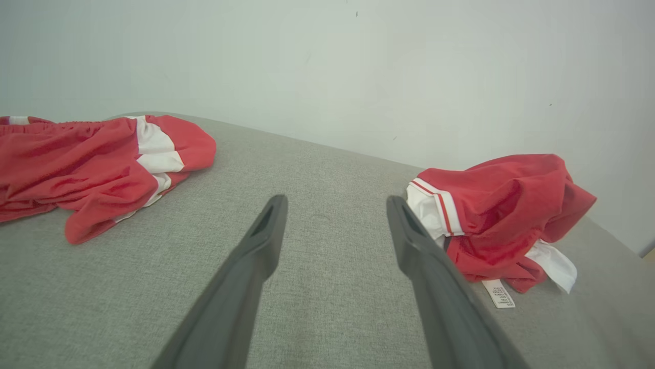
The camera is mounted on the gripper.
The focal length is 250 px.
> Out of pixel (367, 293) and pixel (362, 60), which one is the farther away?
pixel (362, 60)
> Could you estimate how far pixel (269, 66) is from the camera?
58.4cm
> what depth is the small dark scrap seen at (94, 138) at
no small dark scrap visible
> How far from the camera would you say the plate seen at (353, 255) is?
no plate in this image
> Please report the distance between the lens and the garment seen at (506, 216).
23.2cm
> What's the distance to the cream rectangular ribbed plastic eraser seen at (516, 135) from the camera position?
can't see any cream rectangular ribbed plastic eraser
